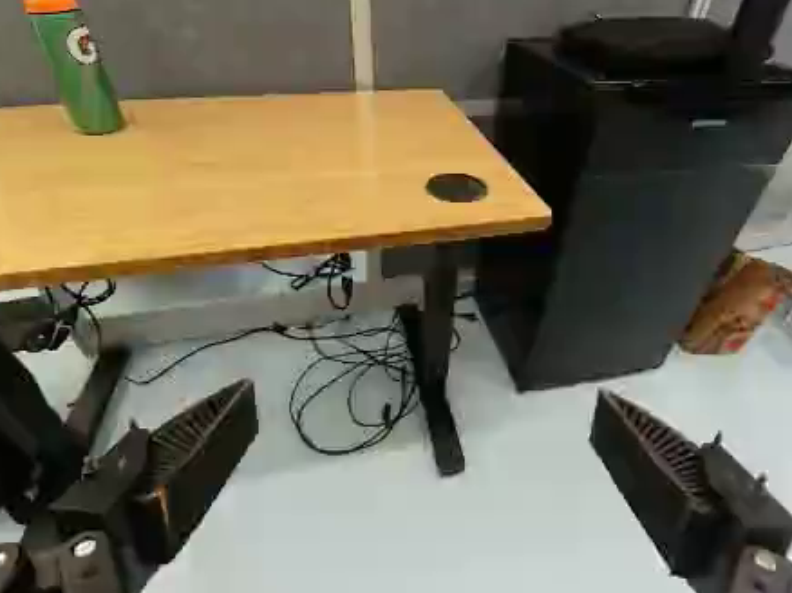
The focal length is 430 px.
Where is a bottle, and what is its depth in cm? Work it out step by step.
Position in the image: (82, 71)
Edges: (53, 68), (98, 49)
Size in pixels = √((98 − 53)² + (68 − 49)²) = 49 px
True size ≈ 7.4 cm
Depth = focal length × true size / size in pixels = 430 × 7.4 / 49 = 64.9 cm
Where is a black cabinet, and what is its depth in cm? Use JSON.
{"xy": [626, 192], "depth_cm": 83.0}
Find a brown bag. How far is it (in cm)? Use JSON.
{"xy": [727, 302], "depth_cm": 121.9}
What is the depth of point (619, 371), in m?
1.238
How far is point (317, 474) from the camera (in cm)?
101.0
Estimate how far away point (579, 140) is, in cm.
78.0
